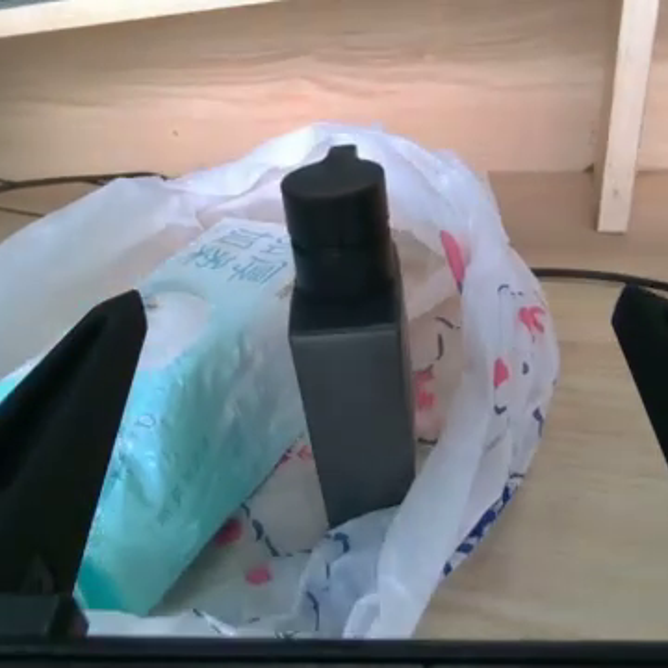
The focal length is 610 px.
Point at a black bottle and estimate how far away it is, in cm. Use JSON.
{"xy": [347, 323], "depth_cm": 16.6}
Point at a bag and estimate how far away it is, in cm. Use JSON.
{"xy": [286, 578], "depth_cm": 21.4}
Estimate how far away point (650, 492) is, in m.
0.23
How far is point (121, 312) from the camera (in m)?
0.11
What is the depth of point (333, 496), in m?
0.20
